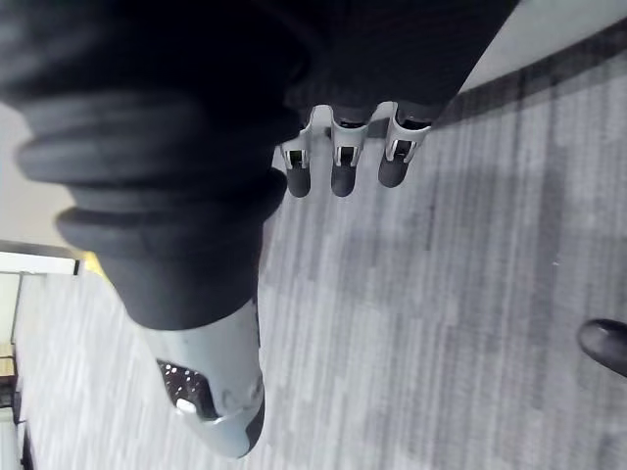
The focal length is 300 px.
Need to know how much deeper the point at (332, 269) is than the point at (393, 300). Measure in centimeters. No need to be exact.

15 centimetres

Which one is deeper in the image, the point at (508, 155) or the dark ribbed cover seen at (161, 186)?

the point at (508, 155)

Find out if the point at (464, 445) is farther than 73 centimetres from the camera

no

